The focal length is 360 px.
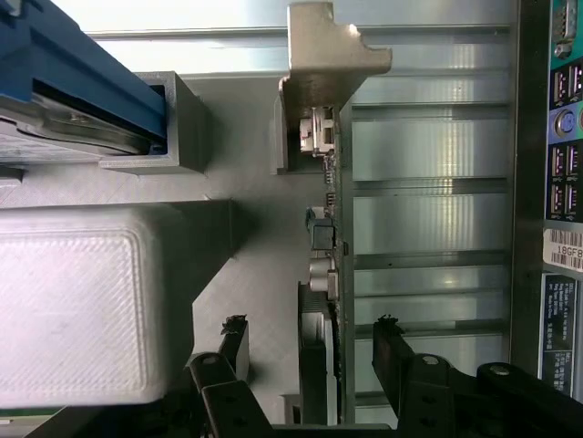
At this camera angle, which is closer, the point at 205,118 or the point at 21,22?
the point at 21,22

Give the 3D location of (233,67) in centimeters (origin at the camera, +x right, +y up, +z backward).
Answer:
(-3.0, 8.1, -18.6)

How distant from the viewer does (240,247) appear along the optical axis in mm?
189

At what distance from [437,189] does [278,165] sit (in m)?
0.09

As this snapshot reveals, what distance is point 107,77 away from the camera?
9.7 cm

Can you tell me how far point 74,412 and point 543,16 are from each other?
0.24 metres

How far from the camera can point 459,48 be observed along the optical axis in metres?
0.18

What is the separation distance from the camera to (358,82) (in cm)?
7.6

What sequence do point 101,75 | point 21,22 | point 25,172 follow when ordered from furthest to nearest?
1. point 25,172
2. point 101,75
3. point 21,22

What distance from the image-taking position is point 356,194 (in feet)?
0.63

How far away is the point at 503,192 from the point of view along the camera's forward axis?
0.19 meters

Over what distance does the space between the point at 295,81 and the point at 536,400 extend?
9.0 centimetres

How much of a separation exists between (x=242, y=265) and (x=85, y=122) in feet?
0.36

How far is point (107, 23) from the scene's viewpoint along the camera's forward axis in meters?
0.18

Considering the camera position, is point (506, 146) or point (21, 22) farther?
point (506, 146)

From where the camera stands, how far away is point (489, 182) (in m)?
0.19

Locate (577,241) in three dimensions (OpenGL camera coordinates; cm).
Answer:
(12.8, -0.8, -15.8)

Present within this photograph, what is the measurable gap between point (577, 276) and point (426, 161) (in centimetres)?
8.6

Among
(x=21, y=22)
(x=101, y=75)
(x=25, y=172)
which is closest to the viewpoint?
(x=21, y=22)

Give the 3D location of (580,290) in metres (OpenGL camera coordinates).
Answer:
(0.147, -0.034, -0.180)

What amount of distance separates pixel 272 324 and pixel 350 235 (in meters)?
0.06

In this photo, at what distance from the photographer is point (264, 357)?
0.638ft

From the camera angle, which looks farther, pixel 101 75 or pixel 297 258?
pixel 297 258
